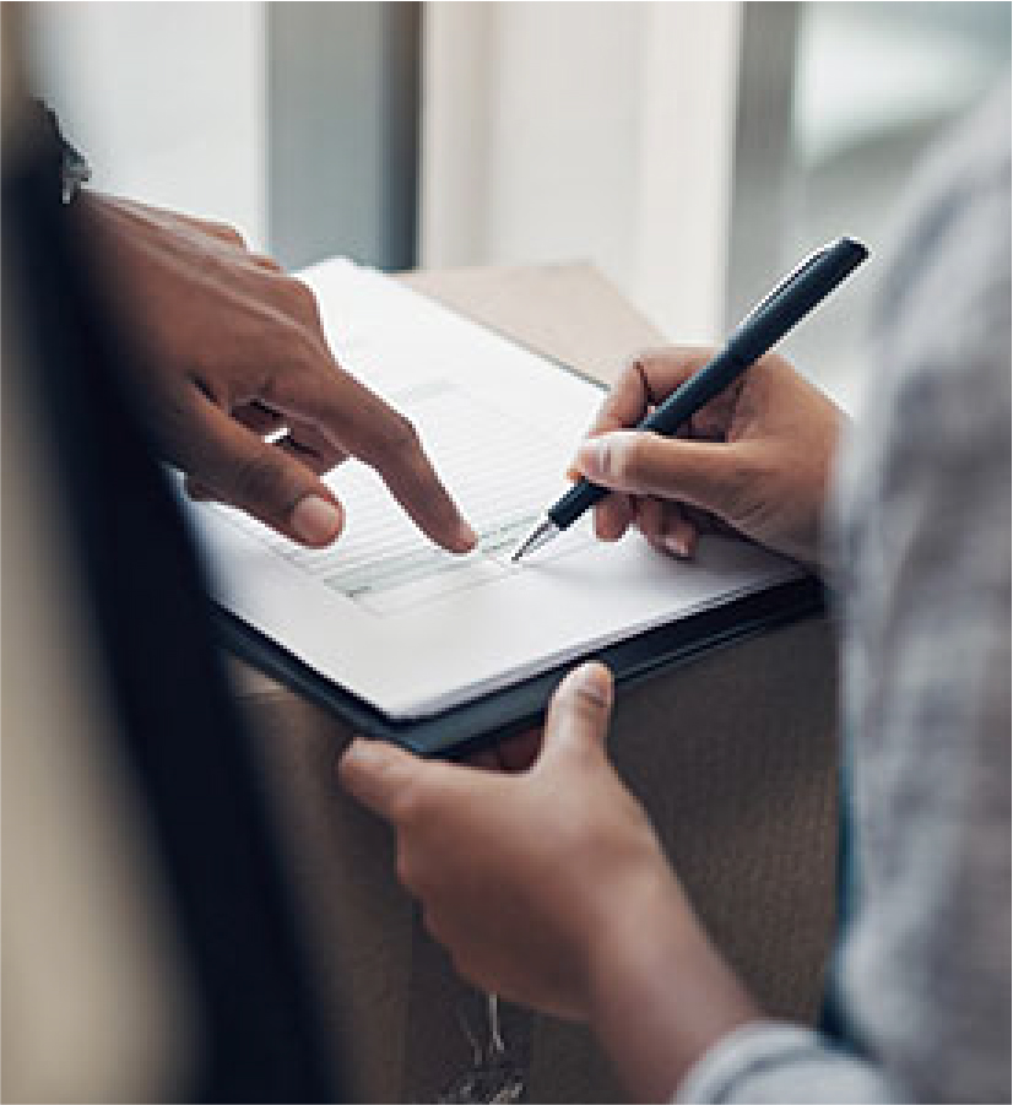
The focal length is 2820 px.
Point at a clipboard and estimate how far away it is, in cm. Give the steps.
Pixel: (527, 689)
Edge pixels: (238, 655), (822, 596)
Apparent span = √((822 - 238)² + (655 - 596)²) = 587 px
Actual span ≈ 15.5 cm
Distance = focal length × actual span / apparent span = 2820 × 15.5 / 587 = 74.5 cm
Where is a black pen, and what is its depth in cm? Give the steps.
Pixel: (721, 368)
Edge pixels: (513, 559), (859, 243)
Apparent span = √((859 - 513)² + (559 - 243)²) = 469 px
Actual span ≈ 13.7 cm
Distance = focal length × actual span / apparent span = 2820 × 13.7 / 469 = 82.4 cm
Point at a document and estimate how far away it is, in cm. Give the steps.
Pixel: (502, 491)
Edge pixels: (188, 505), (786, 579)
Apparent span = √((786 - 188)² + (579 - 505)²) = 603 px
Actual span ≈ 17.2 cm
Distance = focal length × actual span / apparent span = 2820 × 17.2 / 603 = 80.4 cm
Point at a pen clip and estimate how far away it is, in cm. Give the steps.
Pixel: (787, 281)
Edge pixels: (737, 328), (840, 239)
Apparent span = √((840 - 737)² + (328 - 239)²) = 136 px
Actual span ≈ 4.0 cm
Distance = focal length × actual span / apparent span = 2820 × 4.0 / 136 = 82.9 cm
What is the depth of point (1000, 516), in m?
0.563
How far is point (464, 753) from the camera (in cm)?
72.0
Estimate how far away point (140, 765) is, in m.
0.608
